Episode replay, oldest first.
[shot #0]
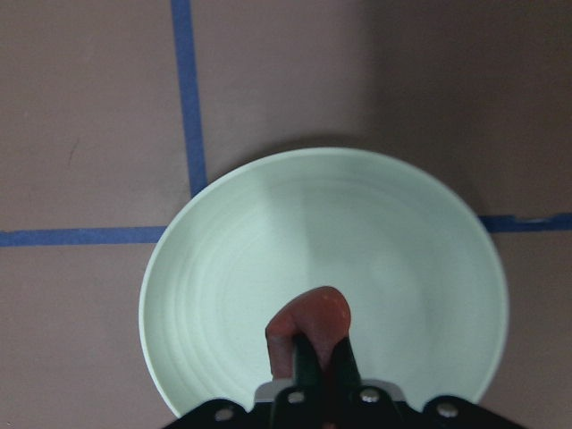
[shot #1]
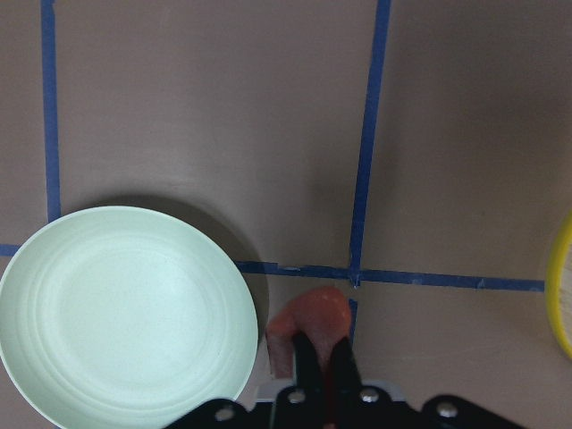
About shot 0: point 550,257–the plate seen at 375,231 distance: 4 inches.
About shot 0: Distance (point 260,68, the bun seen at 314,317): 5 inches.
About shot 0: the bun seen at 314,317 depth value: 6 inches.
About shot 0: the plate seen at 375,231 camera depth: 9 inches.
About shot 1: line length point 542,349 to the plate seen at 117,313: 14 inches.
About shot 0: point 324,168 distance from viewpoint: 8 inches.
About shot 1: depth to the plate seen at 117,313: 13 inches.
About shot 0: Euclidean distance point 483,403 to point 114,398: 9 inches.
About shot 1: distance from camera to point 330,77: 12 inches.
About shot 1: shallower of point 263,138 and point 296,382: Point 296,382.
